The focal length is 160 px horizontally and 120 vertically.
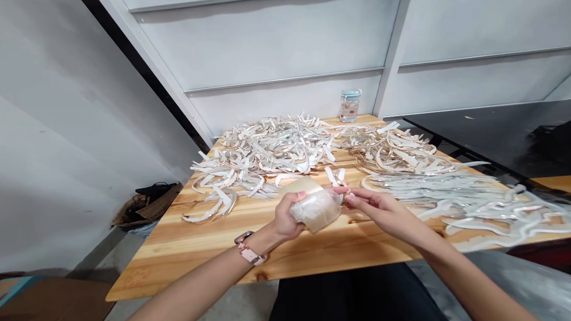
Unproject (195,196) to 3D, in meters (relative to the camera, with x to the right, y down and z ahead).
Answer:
(-0.236, 0.127, 0.448)

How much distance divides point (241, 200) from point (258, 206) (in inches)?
2.03

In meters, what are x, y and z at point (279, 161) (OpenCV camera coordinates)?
(-0.014, 0.004, 0.484)

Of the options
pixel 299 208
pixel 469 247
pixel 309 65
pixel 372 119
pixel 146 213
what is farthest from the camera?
pixel 146 213

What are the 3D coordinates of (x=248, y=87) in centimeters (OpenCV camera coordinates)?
(-16.6, -44.9, 71.7)

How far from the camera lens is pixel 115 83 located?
101.1 centimetres

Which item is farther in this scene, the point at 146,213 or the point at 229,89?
the point at 146,213

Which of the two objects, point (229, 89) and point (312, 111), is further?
point (312, 111)

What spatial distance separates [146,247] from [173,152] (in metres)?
1.110

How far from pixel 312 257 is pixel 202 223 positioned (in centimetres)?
24.7

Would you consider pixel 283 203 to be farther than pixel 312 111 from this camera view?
No

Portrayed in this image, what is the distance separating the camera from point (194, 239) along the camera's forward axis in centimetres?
34.2

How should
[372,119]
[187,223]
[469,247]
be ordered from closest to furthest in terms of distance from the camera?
[469,247], [187,223], [372,119]

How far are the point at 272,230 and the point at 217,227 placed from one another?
0.546 feet

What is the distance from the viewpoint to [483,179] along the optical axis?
34.3 cm

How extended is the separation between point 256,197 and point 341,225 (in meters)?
0.210

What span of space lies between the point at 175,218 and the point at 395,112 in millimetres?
1031

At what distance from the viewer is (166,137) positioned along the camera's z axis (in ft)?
3.957

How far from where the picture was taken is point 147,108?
1.108 meters

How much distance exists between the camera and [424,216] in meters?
0.303

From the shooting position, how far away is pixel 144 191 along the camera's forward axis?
1274 millimetres

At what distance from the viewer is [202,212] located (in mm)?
403

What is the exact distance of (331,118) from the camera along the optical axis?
0.800 m
